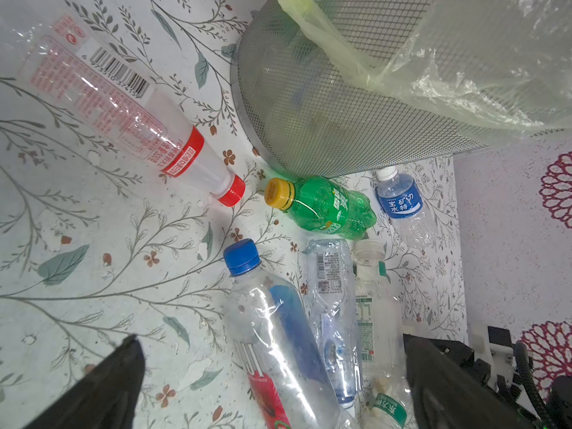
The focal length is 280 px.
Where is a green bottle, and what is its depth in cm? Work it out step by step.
Position in the image: (331, 207)
Edges: (314, 232), (326, 178)
Apparent size = √((326 − 314)² + (232 − 178)²) = 55 px
True size ≈ 6.1 cm
Depth = focal length × true size / apparent size = 280 × 6.1 / 55 = 31.1 cm
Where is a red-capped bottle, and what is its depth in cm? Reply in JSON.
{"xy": [90, 79], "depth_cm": 17.2}
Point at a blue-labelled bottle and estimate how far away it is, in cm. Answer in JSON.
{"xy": [399, 203], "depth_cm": 45.4}
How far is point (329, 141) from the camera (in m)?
0.267
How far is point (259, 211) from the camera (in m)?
0.314
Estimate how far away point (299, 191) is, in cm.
31.6
